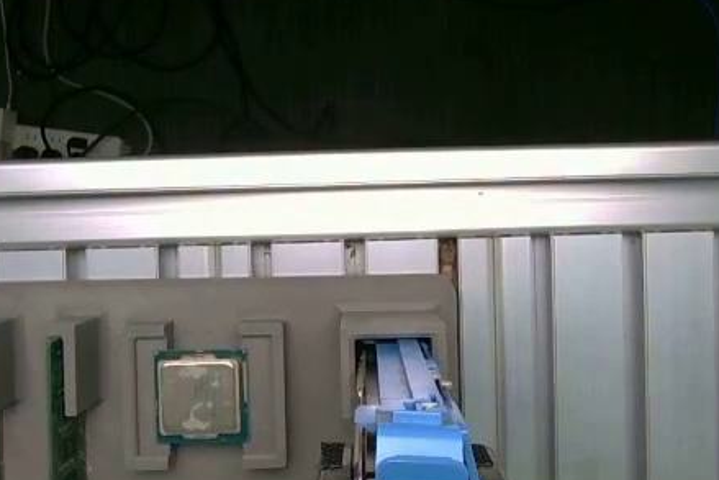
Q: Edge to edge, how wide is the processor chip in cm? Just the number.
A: 3.6
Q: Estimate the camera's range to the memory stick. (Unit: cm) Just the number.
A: 24.7
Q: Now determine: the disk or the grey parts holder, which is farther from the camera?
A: grey parts holder
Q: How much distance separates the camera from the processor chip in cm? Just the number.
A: 25.6
